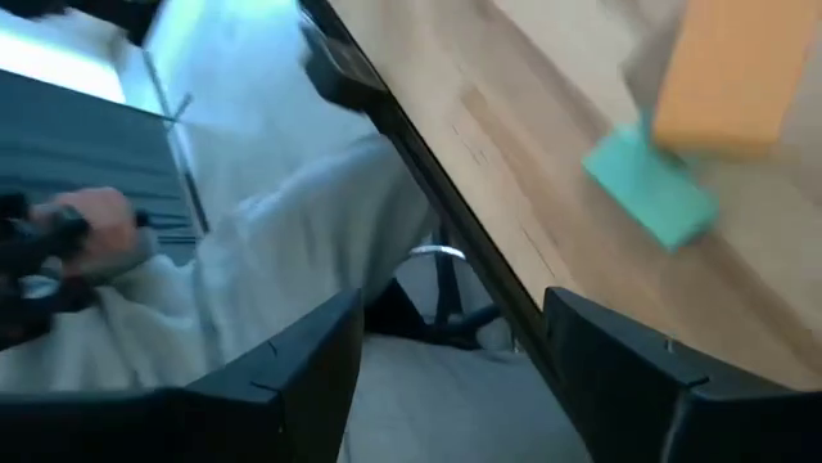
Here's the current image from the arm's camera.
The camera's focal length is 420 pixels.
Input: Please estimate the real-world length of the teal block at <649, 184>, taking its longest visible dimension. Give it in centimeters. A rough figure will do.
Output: 6 centimeters.
